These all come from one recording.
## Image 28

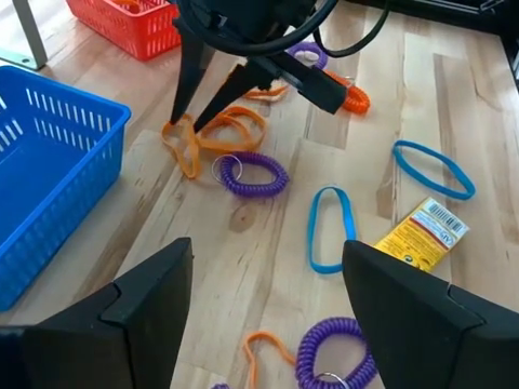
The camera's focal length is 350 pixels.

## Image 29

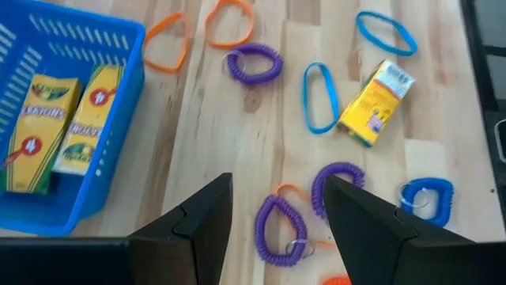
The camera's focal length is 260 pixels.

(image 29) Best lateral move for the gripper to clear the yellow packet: right.
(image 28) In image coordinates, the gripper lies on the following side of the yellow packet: left.
